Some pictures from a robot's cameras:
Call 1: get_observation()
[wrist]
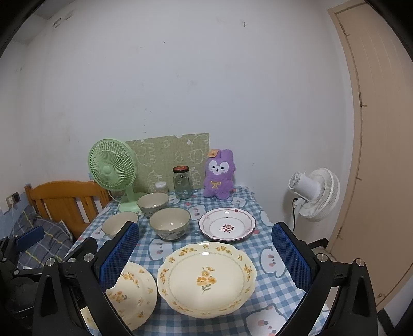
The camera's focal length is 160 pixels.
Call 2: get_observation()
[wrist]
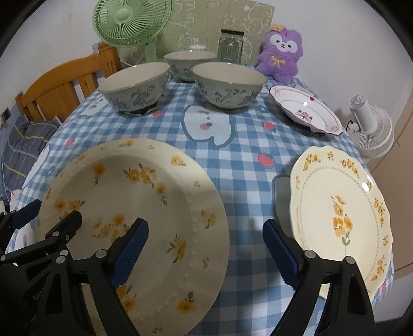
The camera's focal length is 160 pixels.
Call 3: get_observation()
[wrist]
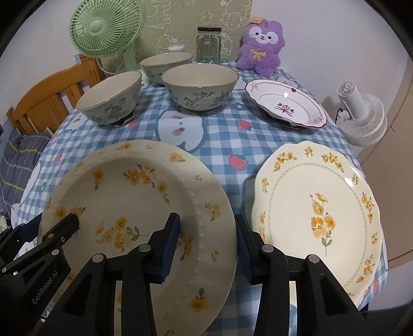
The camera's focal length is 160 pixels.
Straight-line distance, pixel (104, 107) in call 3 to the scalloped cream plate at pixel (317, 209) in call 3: 32 centimeters.
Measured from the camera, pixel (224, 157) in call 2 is 20 centimeters away.
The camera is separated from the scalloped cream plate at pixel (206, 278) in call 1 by 31 centimeters.
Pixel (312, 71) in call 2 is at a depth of 43 centimeters.
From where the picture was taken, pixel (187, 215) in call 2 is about 12 centimeters away.
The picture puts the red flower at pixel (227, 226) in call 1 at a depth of 50 centimeters.
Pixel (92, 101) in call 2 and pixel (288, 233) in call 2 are 48 centimeters apart.
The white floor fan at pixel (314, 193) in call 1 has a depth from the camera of 64 centimeters.
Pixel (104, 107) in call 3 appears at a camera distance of 18 centimeters.
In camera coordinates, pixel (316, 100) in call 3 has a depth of 33 centimeters.
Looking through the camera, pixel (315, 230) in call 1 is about 104 centimeters away.
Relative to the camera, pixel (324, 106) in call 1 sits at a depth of 70 centimeters.
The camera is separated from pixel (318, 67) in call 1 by 62 centimeters.
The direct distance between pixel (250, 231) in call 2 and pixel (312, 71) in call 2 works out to 68 centimeters.
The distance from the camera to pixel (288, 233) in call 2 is 14 centimeters.
